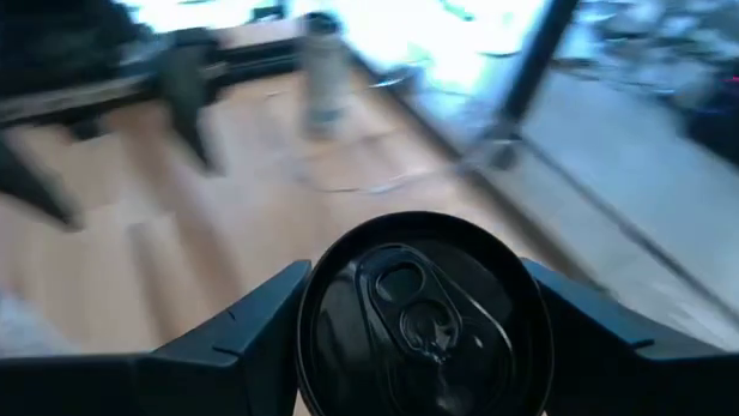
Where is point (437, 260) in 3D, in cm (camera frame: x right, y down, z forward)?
(1.7, 1.3, 9.7)

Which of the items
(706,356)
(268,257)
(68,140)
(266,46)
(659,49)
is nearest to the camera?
(706,356)

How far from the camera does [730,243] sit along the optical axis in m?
1.843

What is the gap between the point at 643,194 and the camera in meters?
1.997

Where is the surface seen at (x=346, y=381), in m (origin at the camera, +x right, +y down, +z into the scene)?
(-0.005, 0.037, 0.083)

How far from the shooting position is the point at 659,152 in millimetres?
2263

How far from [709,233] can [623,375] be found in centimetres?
244.9

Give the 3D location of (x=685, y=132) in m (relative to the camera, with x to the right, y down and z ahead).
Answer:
(2.039, -0.486, 2.447)

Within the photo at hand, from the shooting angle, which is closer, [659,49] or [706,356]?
[706,356]

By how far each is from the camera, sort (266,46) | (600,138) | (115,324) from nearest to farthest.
(115,324) → (266,46) → (600,138)

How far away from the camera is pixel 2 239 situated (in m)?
0.392

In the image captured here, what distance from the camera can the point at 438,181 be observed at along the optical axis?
0.529 metres

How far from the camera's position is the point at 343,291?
0.091 metres

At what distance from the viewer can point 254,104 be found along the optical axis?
0.587 m

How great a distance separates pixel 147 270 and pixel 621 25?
3.574 m

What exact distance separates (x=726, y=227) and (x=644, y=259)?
2.042 ft

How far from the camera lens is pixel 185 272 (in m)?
0.394

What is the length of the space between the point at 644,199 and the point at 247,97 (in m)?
2.121

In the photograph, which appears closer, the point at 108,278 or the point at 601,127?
the point at 108,278

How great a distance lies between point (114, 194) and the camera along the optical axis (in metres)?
0.445

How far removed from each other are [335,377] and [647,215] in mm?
2288

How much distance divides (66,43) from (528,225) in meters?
0.464

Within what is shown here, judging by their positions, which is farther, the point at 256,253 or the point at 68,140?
the point at 68,140
